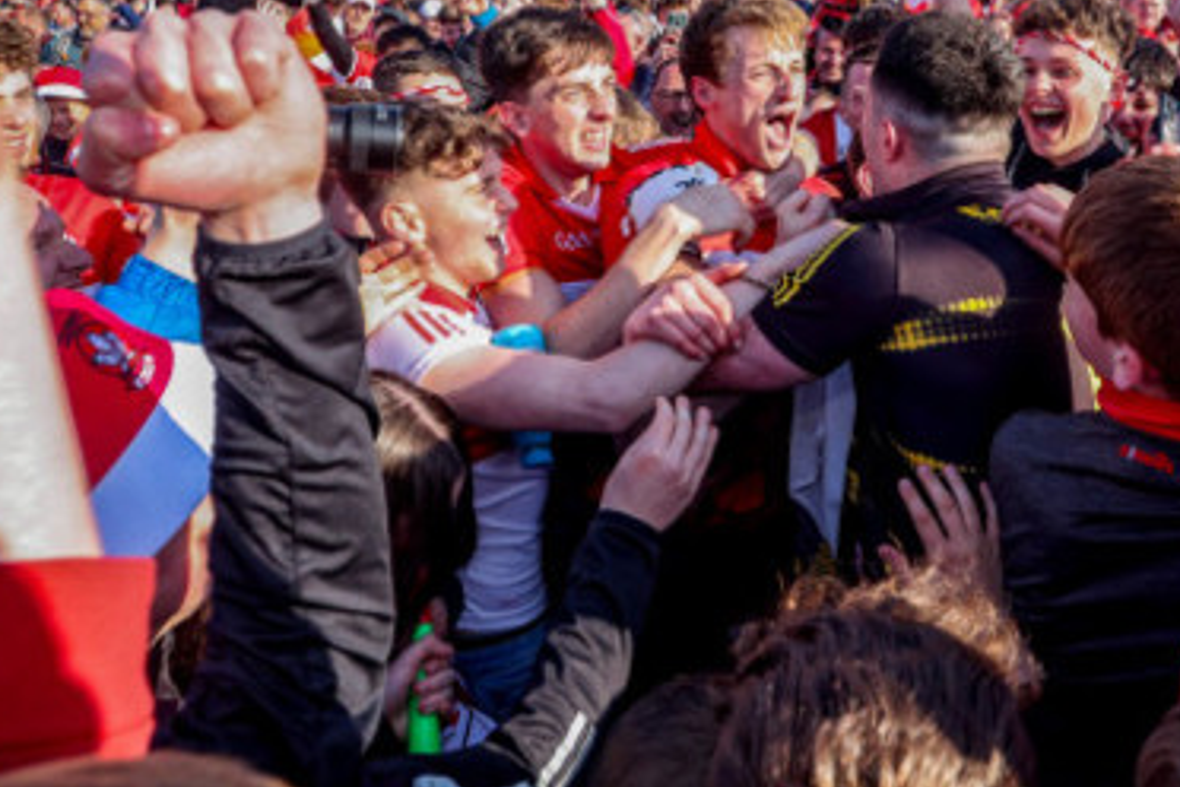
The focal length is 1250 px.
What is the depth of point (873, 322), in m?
1.30
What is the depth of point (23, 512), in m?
0.57
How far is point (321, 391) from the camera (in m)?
0.79
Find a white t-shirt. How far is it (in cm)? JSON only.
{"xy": [493, 468], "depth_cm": 141.0}
